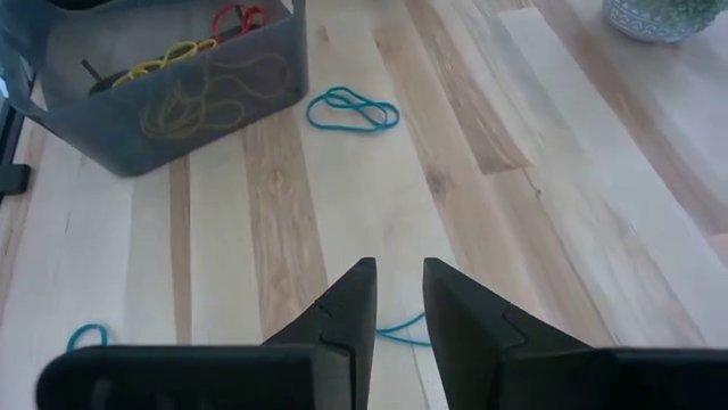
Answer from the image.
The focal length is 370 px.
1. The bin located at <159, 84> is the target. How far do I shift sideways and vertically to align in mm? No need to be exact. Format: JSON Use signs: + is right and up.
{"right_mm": -145, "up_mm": 46}
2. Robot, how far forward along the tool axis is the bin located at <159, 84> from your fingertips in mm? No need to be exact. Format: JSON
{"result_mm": 156}
